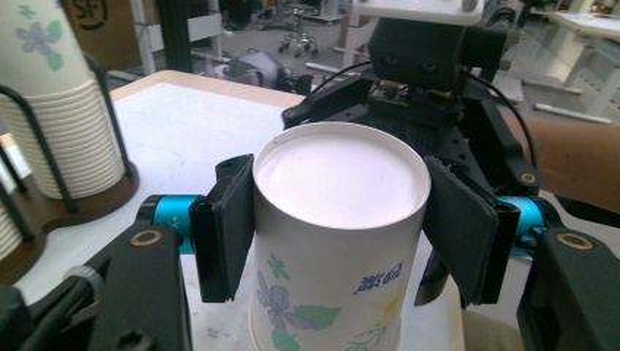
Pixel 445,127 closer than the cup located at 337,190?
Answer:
No.
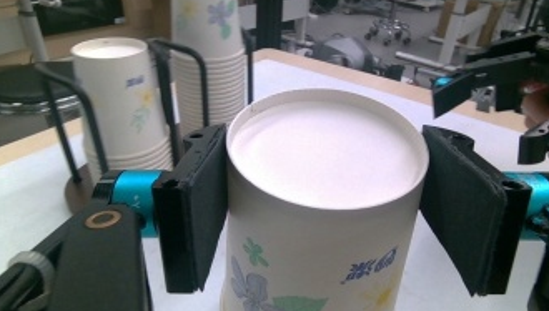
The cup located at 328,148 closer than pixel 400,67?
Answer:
Yes.
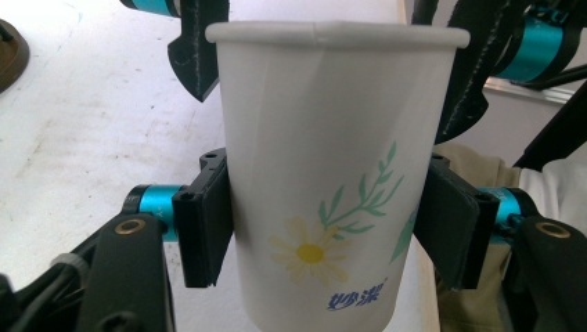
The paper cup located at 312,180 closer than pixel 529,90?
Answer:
Yes.
